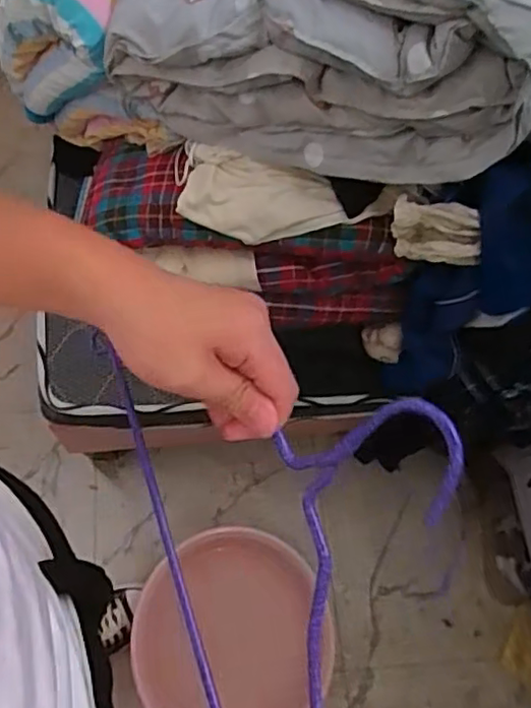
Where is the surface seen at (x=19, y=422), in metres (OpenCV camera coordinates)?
(-0.558, 0.147, 1.436)

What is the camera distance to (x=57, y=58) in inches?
36.83

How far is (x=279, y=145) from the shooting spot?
0.85m

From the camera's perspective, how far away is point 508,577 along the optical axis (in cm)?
137.6

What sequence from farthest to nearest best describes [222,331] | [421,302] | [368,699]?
[368,699] → [421,302] → [222,331]

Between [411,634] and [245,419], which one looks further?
[411,634]

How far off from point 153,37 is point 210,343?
0.60m

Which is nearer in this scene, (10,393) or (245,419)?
(245,419)

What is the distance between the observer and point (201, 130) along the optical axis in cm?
89.1

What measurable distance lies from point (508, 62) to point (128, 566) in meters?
1.14

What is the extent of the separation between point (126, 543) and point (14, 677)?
42.36 inches

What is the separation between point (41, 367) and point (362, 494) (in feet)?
2.43

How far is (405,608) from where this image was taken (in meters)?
1.37

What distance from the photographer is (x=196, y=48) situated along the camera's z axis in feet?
2.46

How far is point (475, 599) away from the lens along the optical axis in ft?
4.54

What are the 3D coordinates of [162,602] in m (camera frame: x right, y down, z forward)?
(-0.197, 0.455, 1.256)

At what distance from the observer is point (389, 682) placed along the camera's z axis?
131.4 centimetres

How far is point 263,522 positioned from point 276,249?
67.5 cm

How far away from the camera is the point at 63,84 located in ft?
3.18

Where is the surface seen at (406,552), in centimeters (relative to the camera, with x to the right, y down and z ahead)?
(28.9, 40.0, 140.1)

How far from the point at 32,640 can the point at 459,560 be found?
47.27 inches

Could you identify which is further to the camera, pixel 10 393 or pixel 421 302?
pixel 10 393

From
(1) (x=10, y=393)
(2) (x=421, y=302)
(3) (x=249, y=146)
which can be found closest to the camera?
(3) (x=249, y=146)
